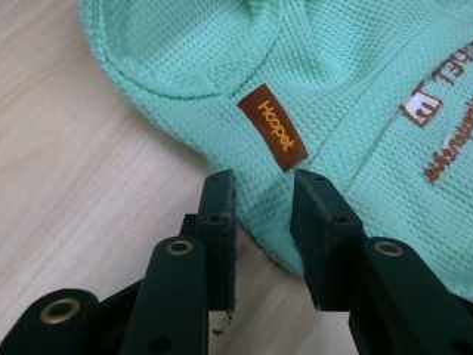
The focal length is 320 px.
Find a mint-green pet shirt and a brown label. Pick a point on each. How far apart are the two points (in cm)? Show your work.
Mint-green pet shirt: at (407, 82), depth ≈ 11.0 cm
Brown label: at (259, 105), depth ≈ 10.4 cm
Difference across the image ≈ 5.3 cm
Depth difference = 11.0 − 10.4 = 0.6 cm
Distance = √(difference across the image² + depth difference²) = √(5.3² + 0.6²) = 5.3 cm
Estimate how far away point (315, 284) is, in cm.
7.7
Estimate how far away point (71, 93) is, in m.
0.128
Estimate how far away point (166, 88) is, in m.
0.103
